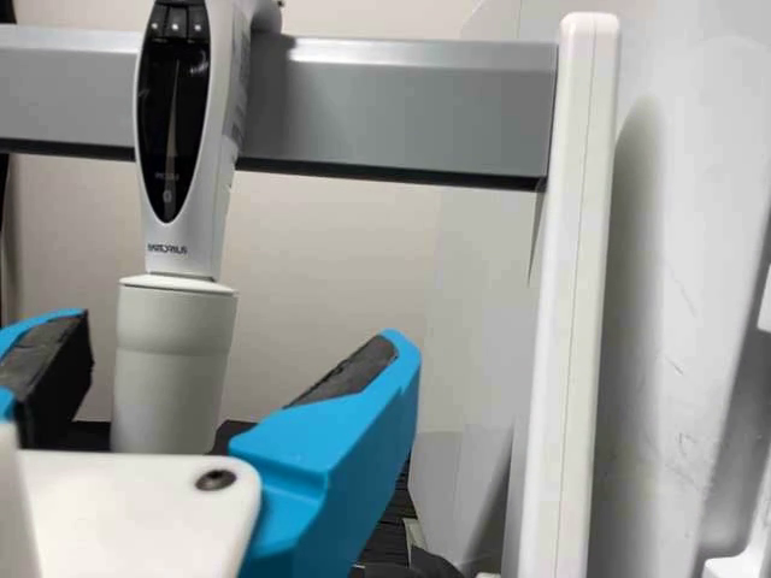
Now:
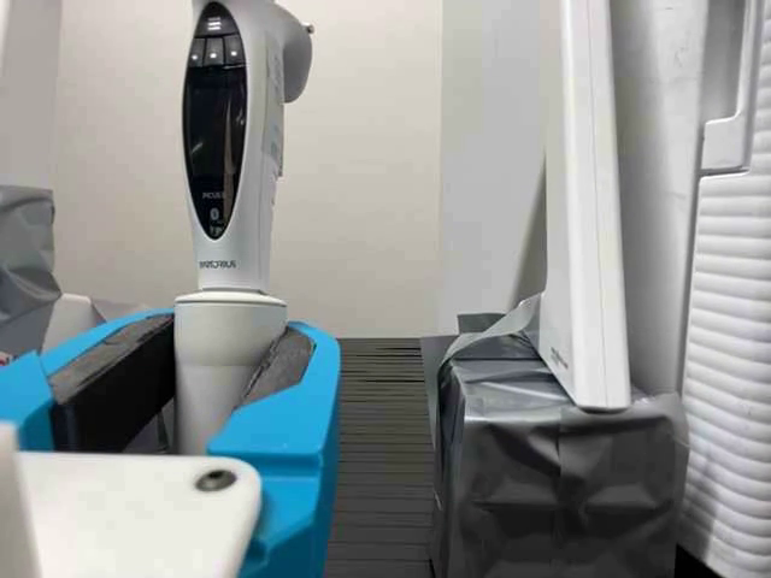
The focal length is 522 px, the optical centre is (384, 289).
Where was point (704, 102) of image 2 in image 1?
[707, 527]
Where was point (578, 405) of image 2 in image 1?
out of view
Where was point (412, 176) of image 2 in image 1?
[416, 250]
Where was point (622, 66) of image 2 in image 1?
[615, 385]
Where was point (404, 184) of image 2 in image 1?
[406, 257]
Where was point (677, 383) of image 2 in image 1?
out of view
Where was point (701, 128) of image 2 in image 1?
[700, 557]
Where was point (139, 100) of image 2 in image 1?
hidden
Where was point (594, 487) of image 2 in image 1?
out of view
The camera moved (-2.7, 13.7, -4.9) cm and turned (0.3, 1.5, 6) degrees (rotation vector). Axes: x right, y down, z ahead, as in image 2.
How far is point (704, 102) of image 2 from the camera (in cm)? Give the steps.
Match in image 1: (707, 527)
Lens distortion: small
Without the rotation = (707, 527) rotated by (-0.3, -1.5, -6) degrees = (712, 493)
Disparity in y = 493 - 102 = 391 px
Pixels from centre = 493 - 289 = 204 px
Depth = (focal length × move down - pixels from centre × move ahead) / disparity = (522 × 13.7 - 204 × (-4.9)) / 391 = (7151.4 - (-999.6)) / 391 = 8151 / 391 = 20.8 cm
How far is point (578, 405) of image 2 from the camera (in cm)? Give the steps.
Match in image 1: out of view, so can't triangulate
Depth ≈ 20.5 cm
